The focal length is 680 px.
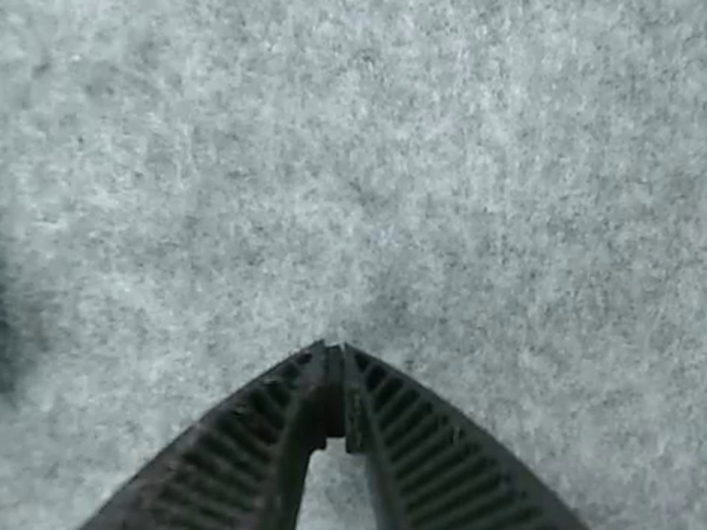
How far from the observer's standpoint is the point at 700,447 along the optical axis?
0.490ft

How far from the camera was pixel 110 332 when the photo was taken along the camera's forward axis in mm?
145

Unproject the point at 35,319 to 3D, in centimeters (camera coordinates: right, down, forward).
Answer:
(-6.5, 1.1, 14.5)

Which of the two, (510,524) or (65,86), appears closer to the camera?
(510,524)

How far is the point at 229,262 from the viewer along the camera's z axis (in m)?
0.148

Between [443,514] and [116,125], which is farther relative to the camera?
[116,125]

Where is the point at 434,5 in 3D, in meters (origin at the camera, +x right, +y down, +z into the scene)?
(0.018, -0.057, 0.151)

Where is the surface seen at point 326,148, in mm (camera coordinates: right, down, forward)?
(-6, -25, 149)

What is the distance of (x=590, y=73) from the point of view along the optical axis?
15.1cm

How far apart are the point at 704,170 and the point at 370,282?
7.9 cm

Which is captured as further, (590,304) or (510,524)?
(590,304)

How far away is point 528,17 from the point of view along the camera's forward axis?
151mm

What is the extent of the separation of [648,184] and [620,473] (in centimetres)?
6.5

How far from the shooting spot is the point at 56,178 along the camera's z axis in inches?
5.79

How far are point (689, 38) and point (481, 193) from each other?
0.191 feet

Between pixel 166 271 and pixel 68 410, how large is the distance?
0.109 ft

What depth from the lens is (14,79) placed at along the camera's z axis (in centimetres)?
14.8

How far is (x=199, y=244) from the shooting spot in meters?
0.148

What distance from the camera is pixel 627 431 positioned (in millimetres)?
149

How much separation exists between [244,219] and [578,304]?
0.075 metres

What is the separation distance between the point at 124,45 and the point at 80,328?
0.198ft
